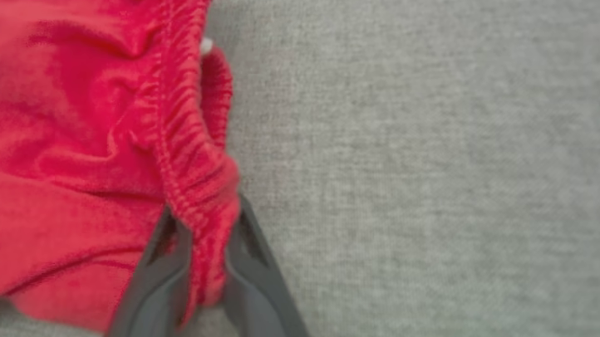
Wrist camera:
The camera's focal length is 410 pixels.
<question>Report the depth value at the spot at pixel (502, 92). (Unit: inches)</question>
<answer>about 4.4 in</answer>
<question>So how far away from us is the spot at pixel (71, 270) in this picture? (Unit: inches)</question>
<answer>about 3.3 in</answer>
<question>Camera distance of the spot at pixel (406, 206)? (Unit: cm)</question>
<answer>about 9.4 cm</answer>
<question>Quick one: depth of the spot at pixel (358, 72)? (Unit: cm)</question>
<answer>about 11.9 cm</answer>
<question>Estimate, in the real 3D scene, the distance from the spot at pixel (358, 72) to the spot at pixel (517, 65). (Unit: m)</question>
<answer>about 0.039 m</answer>
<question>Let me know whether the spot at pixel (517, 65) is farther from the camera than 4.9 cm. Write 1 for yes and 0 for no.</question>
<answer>1</answer>
